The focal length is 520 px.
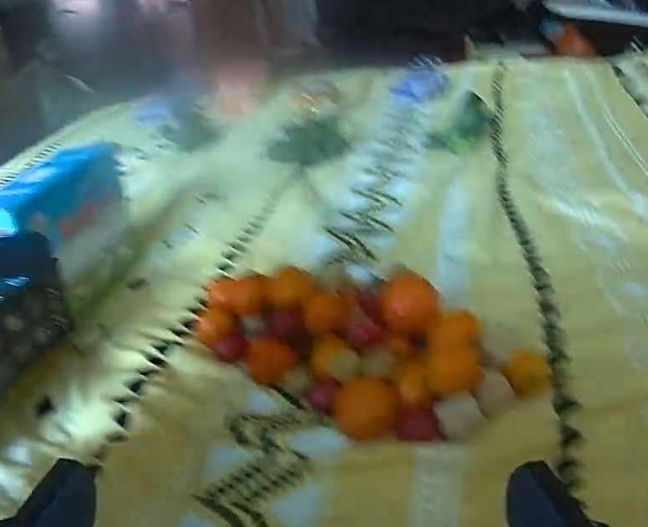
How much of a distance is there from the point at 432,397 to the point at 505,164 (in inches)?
18.26

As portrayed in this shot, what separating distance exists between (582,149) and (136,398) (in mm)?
726

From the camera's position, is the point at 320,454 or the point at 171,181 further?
the point at 171,181

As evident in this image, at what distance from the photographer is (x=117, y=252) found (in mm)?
531

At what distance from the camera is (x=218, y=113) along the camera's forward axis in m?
1.168

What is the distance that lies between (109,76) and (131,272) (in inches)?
93.92

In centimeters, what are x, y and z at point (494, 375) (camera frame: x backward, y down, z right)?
(-32.8, 7.2, 11.5)

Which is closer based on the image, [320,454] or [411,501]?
[411,501]

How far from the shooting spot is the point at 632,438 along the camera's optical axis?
0.865ft

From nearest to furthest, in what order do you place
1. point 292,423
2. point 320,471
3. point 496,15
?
point 320,471 < point 292,423 < point 496,15

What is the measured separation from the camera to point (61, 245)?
44.7 centimetres

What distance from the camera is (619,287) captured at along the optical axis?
41.1 cm

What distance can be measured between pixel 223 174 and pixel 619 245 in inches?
22.03

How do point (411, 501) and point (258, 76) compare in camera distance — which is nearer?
point (411, 501)

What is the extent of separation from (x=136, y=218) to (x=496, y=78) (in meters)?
0.891

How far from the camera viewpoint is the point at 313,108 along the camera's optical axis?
1049 millimetres

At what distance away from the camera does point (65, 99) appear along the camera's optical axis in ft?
6.792

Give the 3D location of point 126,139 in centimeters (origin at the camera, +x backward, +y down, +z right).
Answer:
(-105.9, -28.4, -42.8)

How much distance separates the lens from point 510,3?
4.388 feet

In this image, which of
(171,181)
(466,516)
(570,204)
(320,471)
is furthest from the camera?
(171,181)

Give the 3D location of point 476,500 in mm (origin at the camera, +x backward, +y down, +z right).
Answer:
(-266, 134, 90)

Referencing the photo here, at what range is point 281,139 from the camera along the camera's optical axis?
799 mm

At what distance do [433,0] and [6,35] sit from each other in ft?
5.593
